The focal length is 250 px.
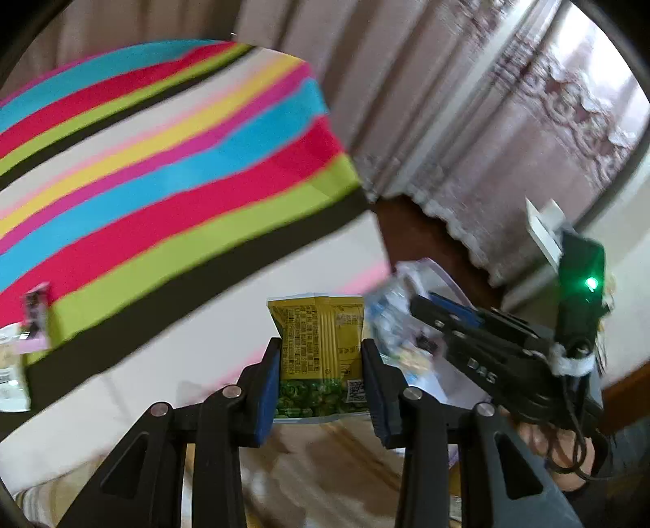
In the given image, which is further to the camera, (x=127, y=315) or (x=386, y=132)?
(x=386, y=132)

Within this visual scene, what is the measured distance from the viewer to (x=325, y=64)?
1.555ft

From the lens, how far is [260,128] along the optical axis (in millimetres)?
316

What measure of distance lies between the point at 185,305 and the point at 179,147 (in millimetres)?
248

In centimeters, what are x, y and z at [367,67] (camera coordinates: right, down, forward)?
(12.4, -57.9, 51.2)

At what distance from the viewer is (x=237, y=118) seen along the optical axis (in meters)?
0.314

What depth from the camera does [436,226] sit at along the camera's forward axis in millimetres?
1738

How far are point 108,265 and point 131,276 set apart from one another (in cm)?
3.1

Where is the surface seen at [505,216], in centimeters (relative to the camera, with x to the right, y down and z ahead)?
(118.4, -38.2, 127.9)

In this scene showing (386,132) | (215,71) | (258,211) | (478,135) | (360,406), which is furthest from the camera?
(478,135)

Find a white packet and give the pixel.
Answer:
(10, 378)

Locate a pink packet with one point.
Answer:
(35, 313)

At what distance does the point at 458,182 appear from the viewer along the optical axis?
1.417 metres

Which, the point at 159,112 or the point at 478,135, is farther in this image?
the point at 478,135

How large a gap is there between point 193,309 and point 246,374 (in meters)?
0.120

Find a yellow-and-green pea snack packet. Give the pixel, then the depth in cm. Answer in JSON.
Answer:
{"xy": [321, 349], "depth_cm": 11.3}

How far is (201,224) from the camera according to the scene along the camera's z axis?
0.758 ft

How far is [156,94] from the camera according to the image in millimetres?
292

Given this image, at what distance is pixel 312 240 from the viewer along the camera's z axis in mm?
274

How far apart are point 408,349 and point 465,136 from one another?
152.7cm
